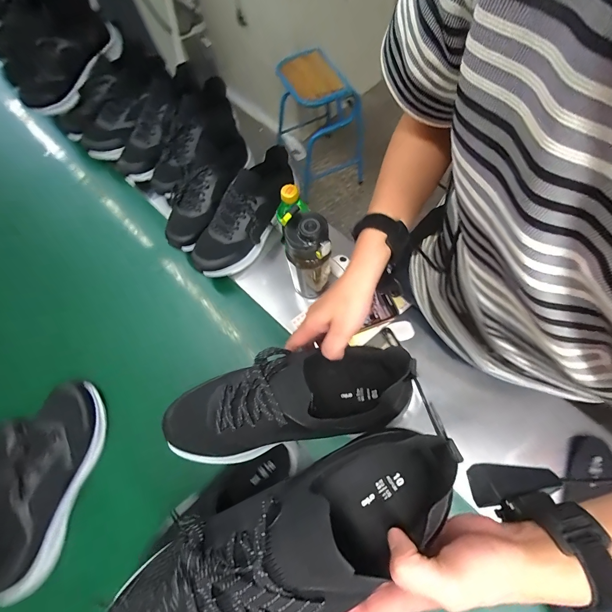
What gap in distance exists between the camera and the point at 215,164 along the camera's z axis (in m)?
0.62

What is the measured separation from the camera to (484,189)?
231 millimetres

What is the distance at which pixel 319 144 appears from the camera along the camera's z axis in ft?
5.55

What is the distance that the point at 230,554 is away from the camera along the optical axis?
210mm

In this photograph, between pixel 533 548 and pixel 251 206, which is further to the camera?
pixel 251 206

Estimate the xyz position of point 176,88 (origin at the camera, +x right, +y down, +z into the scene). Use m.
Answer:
(-0.318, -0.533, 0.739)

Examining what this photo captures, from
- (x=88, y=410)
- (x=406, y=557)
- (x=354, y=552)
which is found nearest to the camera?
(x=406, y=557)

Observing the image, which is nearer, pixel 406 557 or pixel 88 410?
pixel 406 557

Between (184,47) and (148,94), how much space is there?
5.272 ft

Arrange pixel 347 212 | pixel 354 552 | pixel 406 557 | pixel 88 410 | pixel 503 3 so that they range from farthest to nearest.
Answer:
pixel 347 212 > pixel 88 410 > pixel 354 552 > pixel 406 557 > pixel 503 3

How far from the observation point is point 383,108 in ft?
5.09

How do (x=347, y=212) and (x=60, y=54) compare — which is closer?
(x=60, y=54)

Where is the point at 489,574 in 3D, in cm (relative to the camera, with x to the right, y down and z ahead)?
(11.4, 16.8, 18.9)

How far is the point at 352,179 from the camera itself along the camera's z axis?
1686 mm

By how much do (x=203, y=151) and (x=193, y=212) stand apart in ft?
0.43

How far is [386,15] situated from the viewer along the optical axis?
158.2 cm

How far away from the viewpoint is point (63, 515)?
50.1 centimetres

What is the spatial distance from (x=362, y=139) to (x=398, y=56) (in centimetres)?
144.7

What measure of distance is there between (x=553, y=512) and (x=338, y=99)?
4.536ft

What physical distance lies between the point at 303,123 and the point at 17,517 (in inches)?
72.60

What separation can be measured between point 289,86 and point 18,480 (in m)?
1.54

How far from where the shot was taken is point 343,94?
119.0cm

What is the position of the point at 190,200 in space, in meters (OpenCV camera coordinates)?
(-0.242, -0.221, 0.632)
